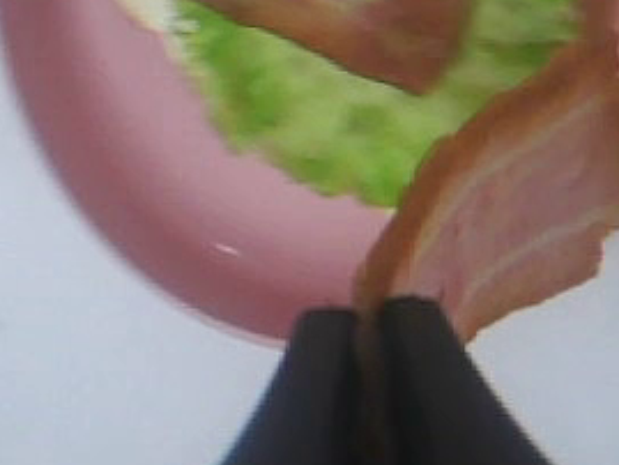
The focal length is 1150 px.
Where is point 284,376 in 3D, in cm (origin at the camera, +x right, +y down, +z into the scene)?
(-0.2, 1.2, 10.1)

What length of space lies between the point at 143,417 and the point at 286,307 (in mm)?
86

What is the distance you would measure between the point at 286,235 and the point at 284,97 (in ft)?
0.17

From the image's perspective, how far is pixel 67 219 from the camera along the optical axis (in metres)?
0.39

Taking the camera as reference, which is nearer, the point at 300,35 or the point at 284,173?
the point at 300,35

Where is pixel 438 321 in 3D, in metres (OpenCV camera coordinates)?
(0.012, 0.008, 0.111)

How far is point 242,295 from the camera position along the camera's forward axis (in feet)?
1.09

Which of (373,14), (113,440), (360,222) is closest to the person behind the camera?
(373,14)

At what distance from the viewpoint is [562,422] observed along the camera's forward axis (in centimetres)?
31.3

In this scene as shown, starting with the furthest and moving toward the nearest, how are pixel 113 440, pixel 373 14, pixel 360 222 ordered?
1. pixel 113 440
2. pixel 360 222
3. pixel 373 14

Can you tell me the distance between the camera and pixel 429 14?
10.68 inches

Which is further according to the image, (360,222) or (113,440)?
(113,440)

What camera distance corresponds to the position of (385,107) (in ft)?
0.94

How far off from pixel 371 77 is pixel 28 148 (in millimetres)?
158

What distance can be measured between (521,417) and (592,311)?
0.04 m

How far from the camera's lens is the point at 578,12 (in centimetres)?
26.1

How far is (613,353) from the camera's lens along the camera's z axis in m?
0.30

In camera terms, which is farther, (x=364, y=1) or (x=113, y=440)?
(x=113, y=440)

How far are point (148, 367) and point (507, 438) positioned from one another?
0.991ft

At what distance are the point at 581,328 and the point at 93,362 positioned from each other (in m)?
0.17

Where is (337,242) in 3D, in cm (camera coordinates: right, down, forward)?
(0.8, 0.3, 32.9)

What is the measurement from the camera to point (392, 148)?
0.29m

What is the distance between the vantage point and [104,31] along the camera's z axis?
14.09 inches
